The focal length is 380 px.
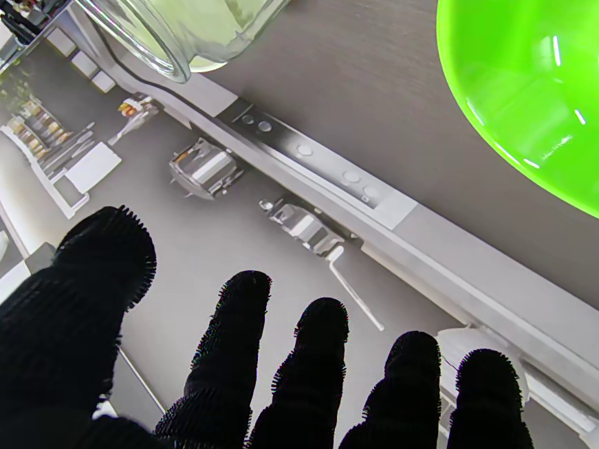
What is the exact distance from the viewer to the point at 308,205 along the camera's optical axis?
22.79 inches

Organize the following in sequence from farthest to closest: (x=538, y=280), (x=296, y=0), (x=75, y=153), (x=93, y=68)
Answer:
(x=93, y=68) > (x=75, y=153) > (x=538, y=280) > (x=296, y=0)

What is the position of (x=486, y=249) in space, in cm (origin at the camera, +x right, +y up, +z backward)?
(23.6, -3.2, -49.0)

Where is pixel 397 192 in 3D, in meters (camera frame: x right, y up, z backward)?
(0.141, 0.045, -0.555)

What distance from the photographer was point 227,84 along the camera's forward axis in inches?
28.31

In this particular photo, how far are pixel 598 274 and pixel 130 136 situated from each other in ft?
2.529

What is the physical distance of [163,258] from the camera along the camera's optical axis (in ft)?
1.930

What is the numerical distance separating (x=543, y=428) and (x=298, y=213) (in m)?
0.386

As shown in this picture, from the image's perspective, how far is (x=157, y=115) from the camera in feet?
2.509

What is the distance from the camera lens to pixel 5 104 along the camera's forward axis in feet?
3.022

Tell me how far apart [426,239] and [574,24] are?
0.363 metres

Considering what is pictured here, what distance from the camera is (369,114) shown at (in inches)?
16.54

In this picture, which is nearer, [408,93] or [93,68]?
[408,93]

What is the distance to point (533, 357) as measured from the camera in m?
0.424

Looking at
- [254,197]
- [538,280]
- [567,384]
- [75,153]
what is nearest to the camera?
[567,384]

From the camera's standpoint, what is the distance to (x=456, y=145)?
351mm

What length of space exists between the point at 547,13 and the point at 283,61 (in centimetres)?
32.8

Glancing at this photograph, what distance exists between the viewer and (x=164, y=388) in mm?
485

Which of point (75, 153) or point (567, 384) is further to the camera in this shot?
point (75, 153)

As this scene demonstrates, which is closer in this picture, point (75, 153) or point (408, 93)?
point (408, 93)

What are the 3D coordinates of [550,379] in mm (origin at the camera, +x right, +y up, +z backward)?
(267, -166, -411)

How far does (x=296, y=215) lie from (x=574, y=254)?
13.36 inches

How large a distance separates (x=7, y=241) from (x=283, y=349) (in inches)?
23.13
